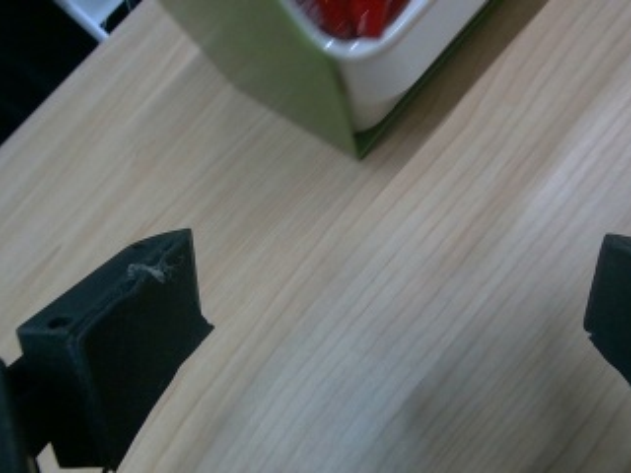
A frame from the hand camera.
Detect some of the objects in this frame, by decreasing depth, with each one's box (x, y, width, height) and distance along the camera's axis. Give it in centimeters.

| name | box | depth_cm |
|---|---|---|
| green box | [162, 0, 333, 158] | 14.5 |
| white plastic container | [280, 0, 207, 130] | 12.1 |

